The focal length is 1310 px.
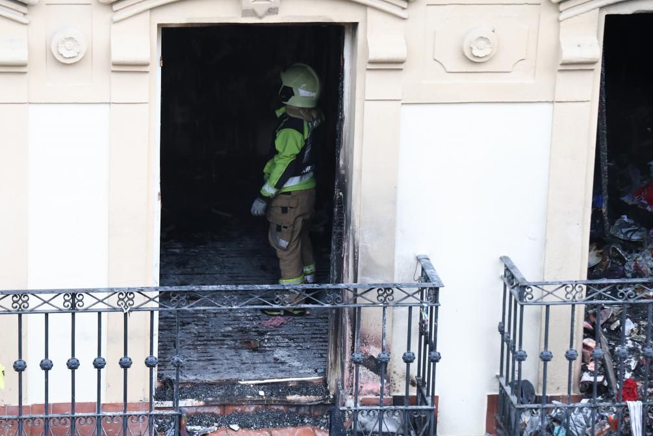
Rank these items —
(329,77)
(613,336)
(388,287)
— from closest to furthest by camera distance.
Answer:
(388,287) → (613,336) → (329,77)

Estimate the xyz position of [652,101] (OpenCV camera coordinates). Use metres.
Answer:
(2.87, -1.03, 11.74)

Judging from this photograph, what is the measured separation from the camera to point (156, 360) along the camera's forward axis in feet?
24.9

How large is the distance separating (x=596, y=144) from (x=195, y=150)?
17.4 feet

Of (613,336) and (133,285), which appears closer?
(133,285)

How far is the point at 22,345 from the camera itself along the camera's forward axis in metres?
7.57

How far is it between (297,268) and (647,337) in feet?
10.7

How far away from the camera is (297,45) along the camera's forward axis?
13152 millimetres

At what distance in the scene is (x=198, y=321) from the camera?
381 inches

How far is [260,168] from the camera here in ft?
44.3

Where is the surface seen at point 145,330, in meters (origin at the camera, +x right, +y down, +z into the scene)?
(-1.08, 0.67, 7.80)

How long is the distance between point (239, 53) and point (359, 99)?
20.2 ft

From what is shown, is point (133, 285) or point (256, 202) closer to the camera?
point (133, 285)

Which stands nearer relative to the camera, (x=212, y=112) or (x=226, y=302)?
(x=226, y=302)

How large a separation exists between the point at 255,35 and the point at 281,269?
4034mm

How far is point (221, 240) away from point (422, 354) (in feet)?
13.9

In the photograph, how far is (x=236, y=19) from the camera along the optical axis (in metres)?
7.42

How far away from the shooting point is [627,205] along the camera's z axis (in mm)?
10901

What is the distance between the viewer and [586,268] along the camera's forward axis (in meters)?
8.17

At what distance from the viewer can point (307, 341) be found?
9369 mm

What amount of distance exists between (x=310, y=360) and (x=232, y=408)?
0.88 metres

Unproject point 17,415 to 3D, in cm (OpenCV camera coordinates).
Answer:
(-180, 115, 763)

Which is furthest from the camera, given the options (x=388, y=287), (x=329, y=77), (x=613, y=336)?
(x=329, y=77)
